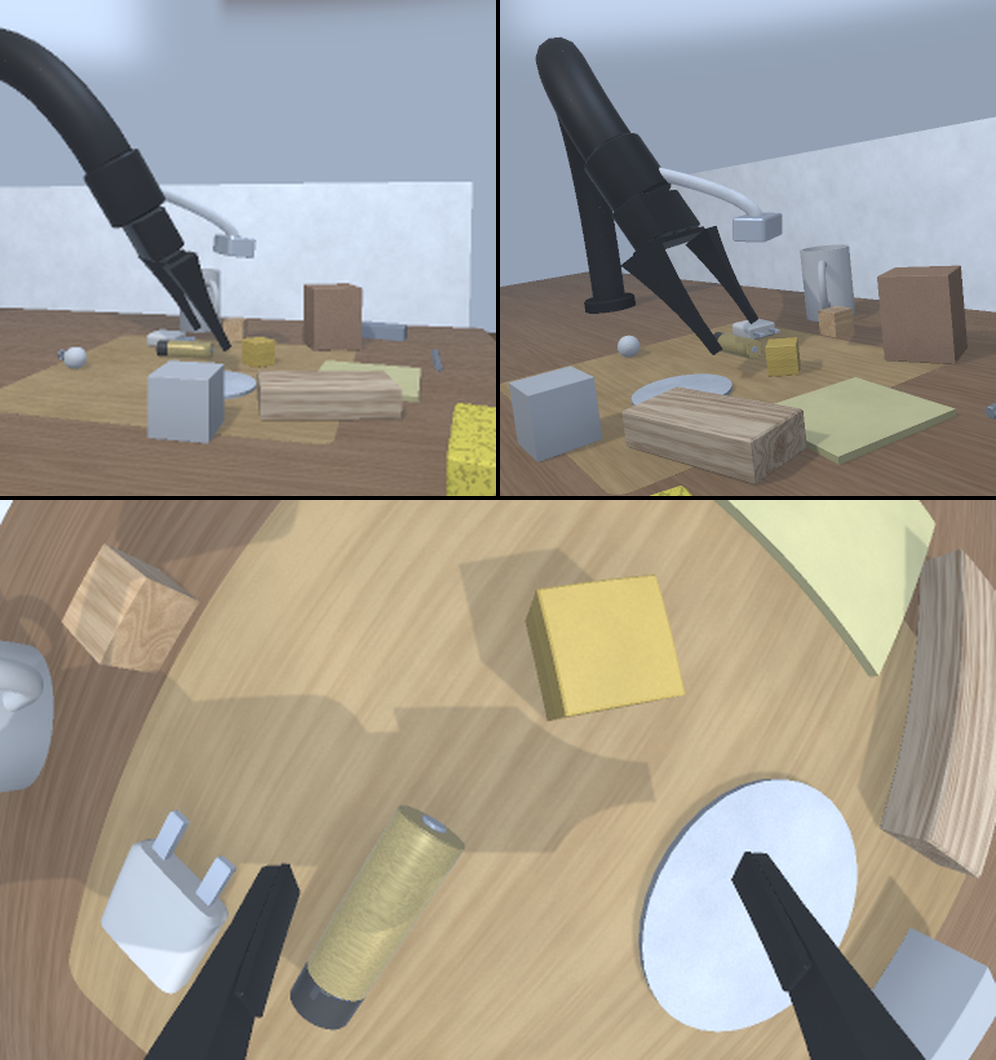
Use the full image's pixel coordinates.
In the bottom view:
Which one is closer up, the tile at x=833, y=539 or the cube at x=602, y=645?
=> The cube is in front.
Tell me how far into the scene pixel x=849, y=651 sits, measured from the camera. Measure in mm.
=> Roughly 129 mm from the viewpoint.
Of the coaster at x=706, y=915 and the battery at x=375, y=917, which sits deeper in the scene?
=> That's the coaster.
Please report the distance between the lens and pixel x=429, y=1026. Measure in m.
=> 0.135 m.
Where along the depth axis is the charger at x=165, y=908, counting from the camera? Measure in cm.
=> About 11.2 cm from the camera.
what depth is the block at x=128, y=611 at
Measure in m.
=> About 0.092 m.
